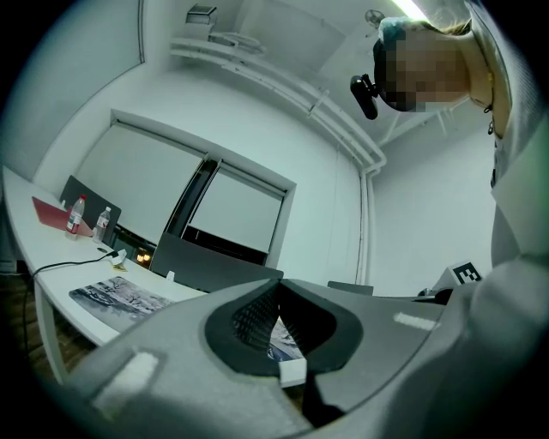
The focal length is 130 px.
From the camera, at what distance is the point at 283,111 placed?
138.3 cm

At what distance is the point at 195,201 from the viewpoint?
94.7cm

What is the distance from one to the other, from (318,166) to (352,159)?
0.88 metres

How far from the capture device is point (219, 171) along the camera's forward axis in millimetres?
1065

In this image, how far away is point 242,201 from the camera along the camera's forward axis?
110.1 centimetres

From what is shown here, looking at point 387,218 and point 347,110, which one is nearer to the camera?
point 387,218

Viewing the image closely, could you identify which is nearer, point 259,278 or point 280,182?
point 259,278

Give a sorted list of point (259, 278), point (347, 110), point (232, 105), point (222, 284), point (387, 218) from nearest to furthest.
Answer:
point (222, 284) → point (259, 278) → point (232, 105) → point (387, 218) → point (347, 110)

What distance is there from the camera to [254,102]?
1.22m

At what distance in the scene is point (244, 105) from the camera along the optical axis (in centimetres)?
113.5

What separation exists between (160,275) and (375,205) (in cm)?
245.6

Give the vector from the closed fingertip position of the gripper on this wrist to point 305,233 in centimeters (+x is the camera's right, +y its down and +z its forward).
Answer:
(24.8, 8.9, 97.3)

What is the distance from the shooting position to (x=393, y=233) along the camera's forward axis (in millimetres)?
1301

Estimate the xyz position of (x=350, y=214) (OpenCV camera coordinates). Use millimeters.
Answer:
(907, -27, 1453)

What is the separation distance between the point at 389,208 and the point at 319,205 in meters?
1.16

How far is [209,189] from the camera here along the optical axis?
999mm

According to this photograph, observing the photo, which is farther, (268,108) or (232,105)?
(268,108)

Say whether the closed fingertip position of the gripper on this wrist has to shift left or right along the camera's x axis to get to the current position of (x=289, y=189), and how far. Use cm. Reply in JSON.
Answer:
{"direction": "right", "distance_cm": 12.6}

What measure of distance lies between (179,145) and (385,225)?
2.49m

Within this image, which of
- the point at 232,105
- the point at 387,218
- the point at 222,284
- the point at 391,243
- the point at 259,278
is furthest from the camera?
the point at 387,218

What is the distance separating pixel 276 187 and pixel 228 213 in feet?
1.74

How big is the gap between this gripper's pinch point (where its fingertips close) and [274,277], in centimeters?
76.3

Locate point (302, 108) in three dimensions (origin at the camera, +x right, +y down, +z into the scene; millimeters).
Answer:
(317, -1297, 1267)

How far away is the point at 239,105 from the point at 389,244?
93.28 inches

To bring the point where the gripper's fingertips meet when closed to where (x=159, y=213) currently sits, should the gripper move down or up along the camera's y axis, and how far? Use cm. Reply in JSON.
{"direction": "up", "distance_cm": 8.2}

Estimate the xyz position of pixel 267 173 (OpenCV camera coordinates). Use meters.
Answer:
(-0.076, -0.386, 1.117)

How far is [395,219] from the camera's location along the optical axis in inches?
52.89
